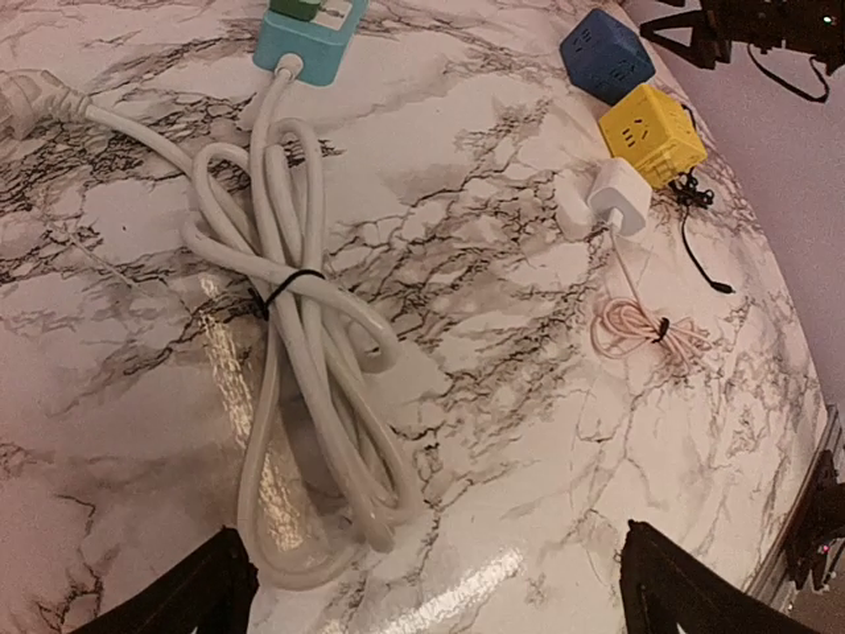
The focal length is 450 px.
**To reach the blue cube at (605, 58), does the light blue plug need to go left or right, judging by the image?**
Right

**Answer farther or closer: relative to the camera, which way must the light blue plug move to reach the blue cube at (605, 58)?**
Farther

**Which vertical image direction gets the gripper out of the way of the blue cube at (605, 58)?**
Down

